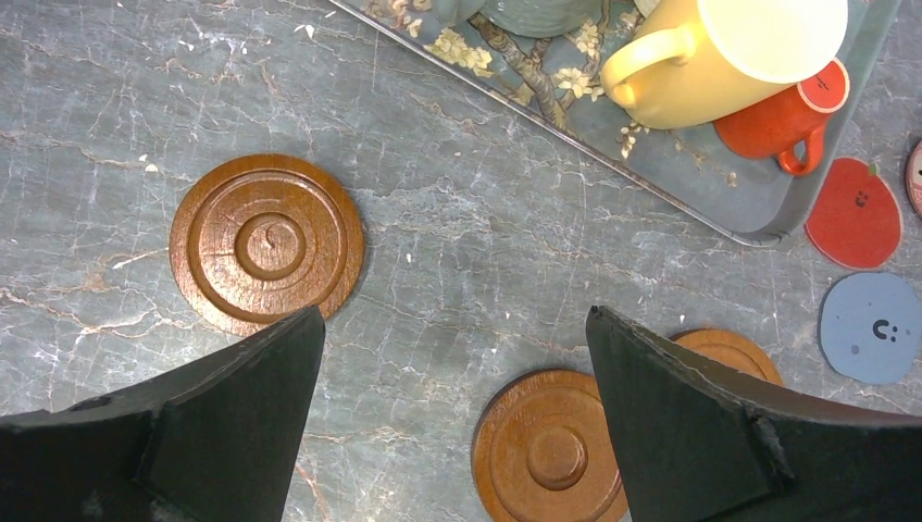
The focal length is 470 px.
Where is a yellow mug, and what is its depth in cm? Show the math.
Position in the image: (719, 53)
Edges: (605, 64), (826, 64)
Apparent span = 826 - 605 = 221 px
True span ≈ 10.5 cm
Depth = focal length × true span / apparent span = 470 × 10.5 / 221 = 22.3 cm
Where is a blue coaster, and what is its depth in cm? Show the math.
Position in the image: (872, 307)
Edges: (870, 273), (870, 383)
Apparent span = 383 - 273 = 110 px
True span ≈ 8.0 cm
Depth = focal length × true span / apparent span = 470 × 8.0 / 110 = 34.2 cm
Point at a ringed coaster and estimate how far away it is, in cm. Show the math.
Position in the image: (266, 238)
Edges: (170, 263), (360, 220)
Apparent span = √((360 - 170)² + (263 - 220)²) = 195 px
True span ≈ 11.1 cm
Depth = focal length × true span / apparent span = 470 × 11.1 / 195 = 26.8 cm
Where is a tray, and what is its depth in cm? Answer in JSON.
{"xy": [737, 193], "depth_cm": 33.1}
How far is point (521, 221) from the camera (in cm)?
30.9
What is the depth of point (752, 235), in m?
0.326
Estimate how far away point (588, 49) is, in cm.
32.0
